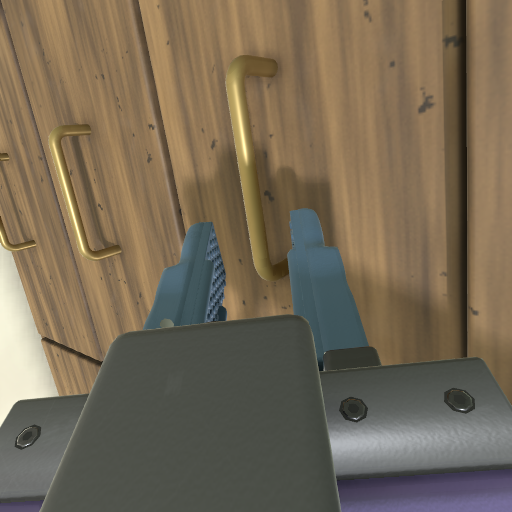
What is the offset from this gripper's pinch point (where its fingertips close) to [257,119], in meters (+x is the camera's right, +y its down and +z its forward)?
(0.001, -0.081, 0.078)

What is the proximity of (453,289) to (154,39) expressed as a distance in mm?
260

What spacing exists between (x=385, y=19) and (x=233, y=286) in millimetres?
198

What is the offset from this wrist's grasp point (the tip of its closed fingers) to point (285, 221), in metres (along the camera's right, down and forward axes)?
(0.019, -0.018, 0.088)

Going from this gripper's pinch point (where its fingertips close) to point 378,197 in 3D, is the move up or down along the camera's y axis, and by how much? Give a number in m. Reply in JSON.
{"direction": "up", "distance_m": 0.027}

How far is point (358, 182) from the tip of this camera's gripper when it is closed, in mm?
84

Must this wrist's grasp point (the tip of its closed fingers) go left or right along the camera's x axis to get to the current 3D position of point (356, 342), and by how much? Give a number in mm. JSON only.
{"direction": "right", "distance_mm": 24}

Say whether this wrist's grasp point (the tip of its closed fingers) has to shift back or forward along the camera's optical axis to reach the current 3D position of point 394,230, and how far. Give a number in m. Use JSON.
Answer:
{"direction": "forward", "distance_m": 0.045}

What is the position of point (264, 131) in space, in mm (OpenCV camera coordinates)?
(5, -79, 236)

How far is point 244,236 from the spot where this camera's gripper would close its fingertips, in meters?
0.12

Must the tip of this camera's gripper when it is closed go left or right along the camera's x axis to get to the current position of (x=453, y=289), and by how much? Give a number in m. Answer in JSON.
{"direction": "right", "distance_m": 0.102}

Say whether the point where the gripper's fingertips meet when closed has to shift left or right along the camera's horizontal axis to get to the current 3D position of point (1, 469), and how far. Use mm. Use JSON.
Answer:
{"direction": "left", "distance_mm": 45}

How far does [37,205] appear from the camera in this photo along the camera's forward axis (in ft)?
1.59

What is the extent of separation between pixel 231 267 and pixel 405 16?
191mm

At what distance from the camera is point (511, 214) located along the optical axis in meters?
0.15

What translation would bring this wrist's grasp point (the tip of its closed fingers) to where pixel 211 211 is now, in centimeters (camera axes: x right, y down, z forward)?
(-3.4, -2.9, 12.9)

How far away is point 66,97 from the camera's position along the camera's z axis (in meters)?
0.37

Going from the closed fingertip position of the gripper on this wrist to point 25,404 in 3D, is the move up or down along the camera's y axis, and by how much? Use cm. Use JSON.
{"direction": "down", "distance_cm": 3.6}

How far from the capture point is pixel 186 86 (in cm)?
26.5

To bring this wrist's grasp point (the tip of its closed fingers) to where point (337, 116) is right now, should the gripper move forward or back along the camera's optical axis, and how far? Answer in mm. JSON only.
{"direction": "forward", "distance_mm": 46}
